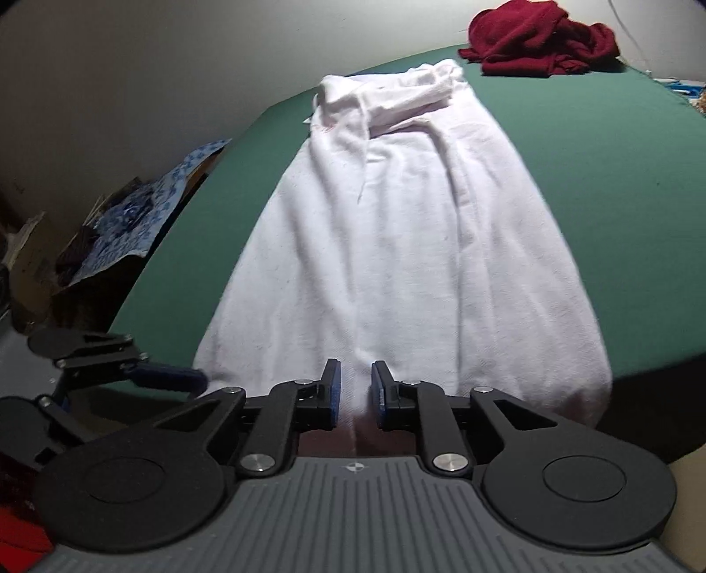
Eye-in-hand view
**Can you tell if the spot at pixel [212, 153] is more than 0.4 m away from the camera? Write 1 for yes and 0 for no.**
1

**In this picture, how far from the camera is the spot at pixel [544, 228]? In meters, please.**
Somewhere near 0.188 m.

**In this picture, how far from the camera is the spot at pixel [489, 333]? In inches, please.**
About 5.9 in.

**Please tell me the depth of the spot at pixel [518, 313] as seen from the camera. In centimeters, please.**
It's about 15.9 cm away.

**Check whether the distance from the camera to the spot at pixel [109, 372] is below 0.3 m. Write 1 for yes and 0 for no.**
1

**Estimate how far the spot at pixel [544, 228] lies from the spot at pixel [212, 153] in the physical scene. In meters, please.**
Close to 0.822 m.

